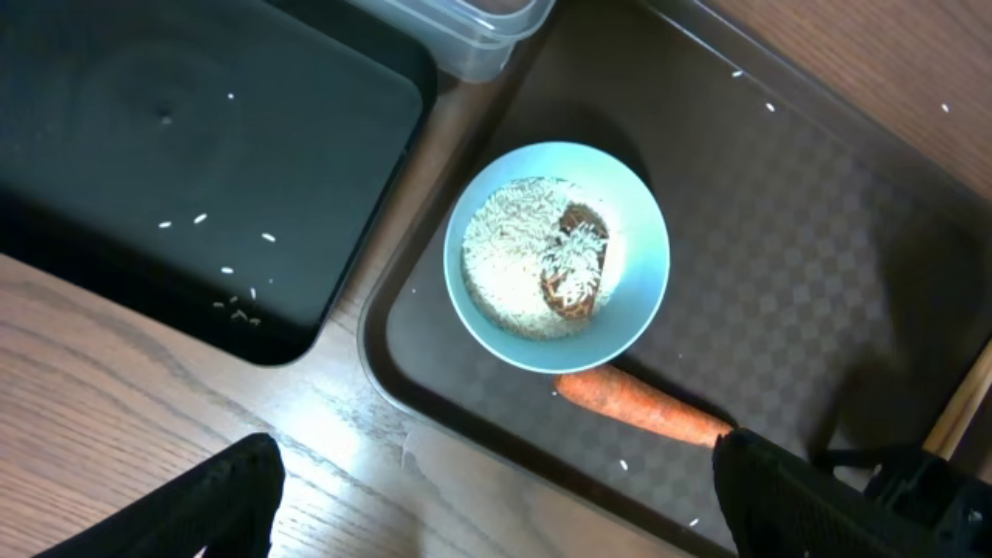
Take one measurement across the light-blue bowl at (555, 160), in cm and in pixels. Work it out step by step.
True span: about 12.5 cm
Edges: (556, 143), (556, 372)
Apparent span = 372 - 143 = 229 px
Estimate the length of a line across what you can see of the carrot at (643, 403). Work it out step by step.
True span: about 2.5 cm
Edges: (635, 425), (650, 386)
Apparent span = sqrt((650 - 635)^2 + (425 - 386)^2) = 42 px
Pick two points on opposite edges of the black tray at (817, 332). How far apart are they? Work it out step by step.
True span: about 30.6 cm
Edges: (564, 486), (826, 93)
Apparent span = sqrt((826 - 564)^2 + (486 - 93)^2) = 472 px
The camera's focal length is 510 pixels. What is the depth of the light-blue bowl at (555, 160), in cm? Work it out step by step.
Distance from the camera = focal length * true span / apparent span = 510 * 12.5 / 229 = 27.8 cm
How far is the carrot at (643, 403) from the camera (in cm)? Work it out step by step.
Distance from the camera = focal length * true span / apparent span = 510 * 2.5 / 42 = 30.4 cm
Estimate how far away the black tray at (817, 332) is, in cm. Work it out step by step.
Distance from the camera = focal length * true span / apparent span = 510 * 30.6 / 472 = 33.1 cm
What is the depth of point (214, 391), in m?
0.291
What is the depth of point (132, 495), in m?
0.288
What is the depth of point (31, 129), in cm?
27.2
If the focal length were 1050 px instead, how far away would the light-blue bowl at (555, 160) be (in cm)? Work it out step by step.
Distance from the camera = focal length * true span / apparent span = 1050 * 12.5 / 229 = 57.3 cm
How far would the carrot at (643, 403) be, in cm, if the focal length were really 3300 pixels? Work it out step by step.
Distance from the camera = focal length * true span / apparent span = 3300 * 2.5 / 42 = 196.4 cm
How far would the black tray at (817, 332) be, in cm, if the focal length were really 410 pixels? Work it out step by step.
Distance from the camera = focal length * true span / apparent span = 410 * 30.6 / 472 = 26.6 cm
